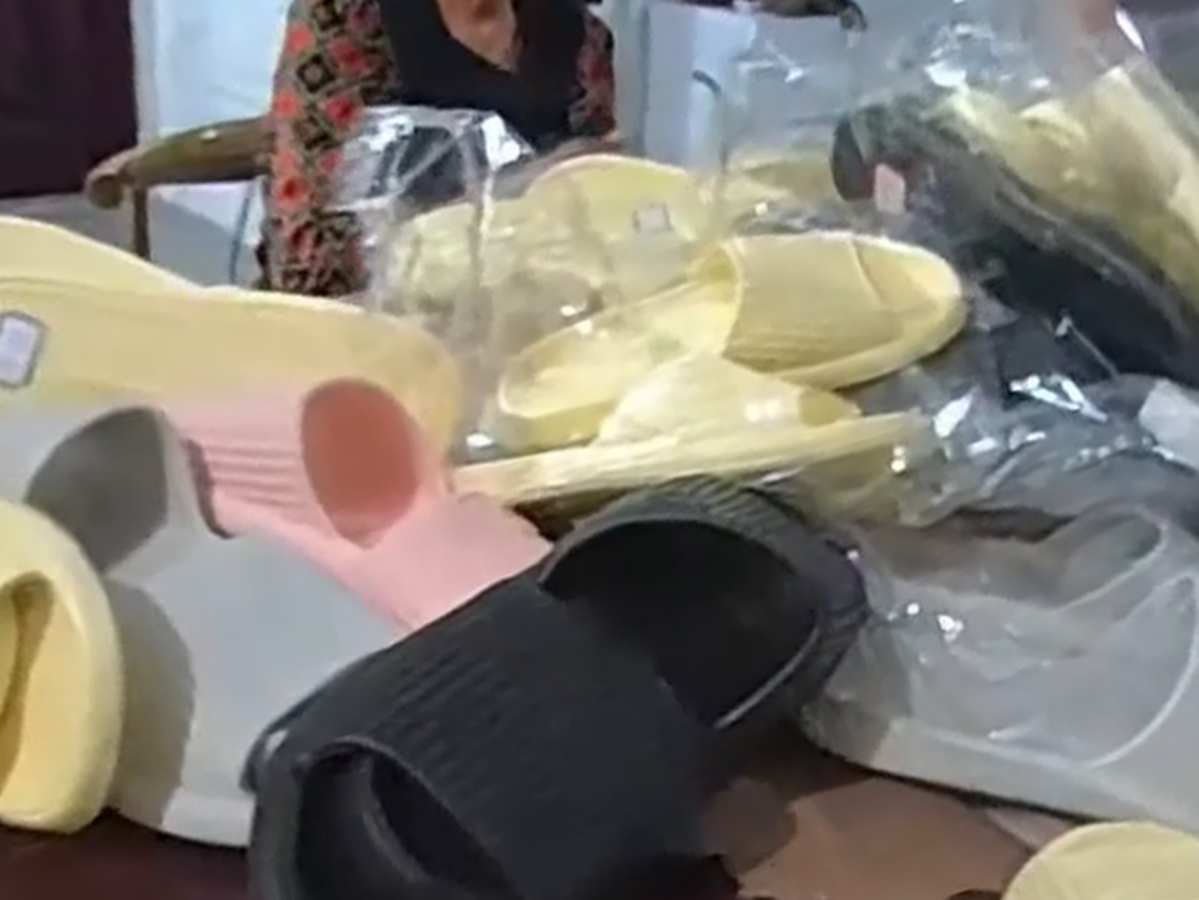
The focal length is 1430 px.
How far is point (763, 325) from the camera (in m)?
0.713
